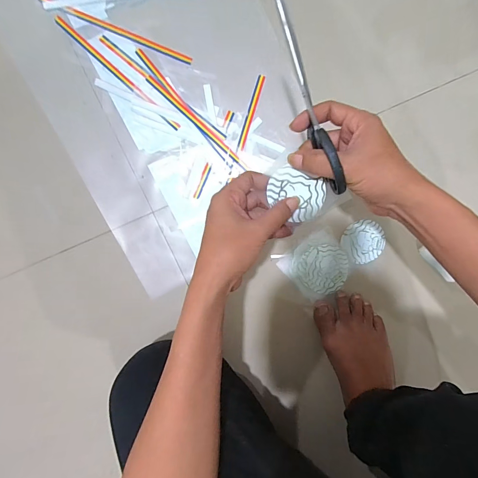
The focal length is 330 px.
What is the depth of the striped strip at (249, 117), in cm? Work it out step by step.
Edges: (262, 75), (239, 151)
Actual size ≈ 12.3 cm
Size in pixels = sqrt((262 - 239)^2 + (151 - 75)^2) = 79 px
Depth = focal length * actual size / size in pixels = 330 * 12.3 / 79 = 51.4 cm
